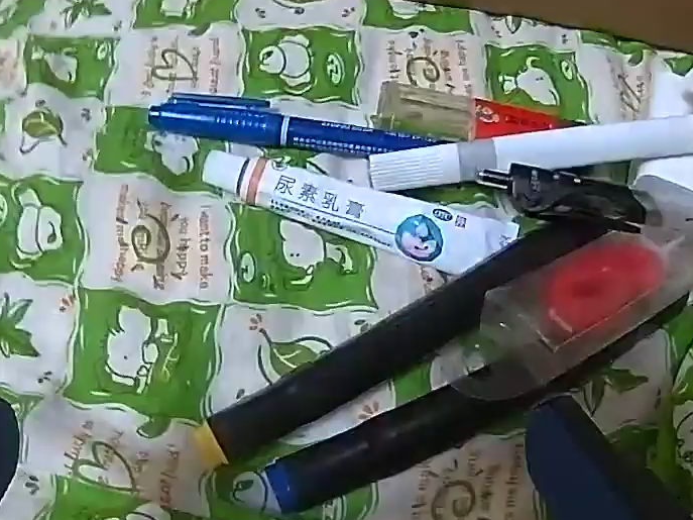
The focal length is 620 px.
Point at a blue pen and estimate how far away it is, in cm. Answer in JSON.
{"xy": [206, 117], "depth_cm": 24.8}
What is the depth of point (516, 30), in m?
0.289
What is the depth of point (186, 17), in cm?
29.8
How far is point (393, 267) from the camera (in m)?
0.224
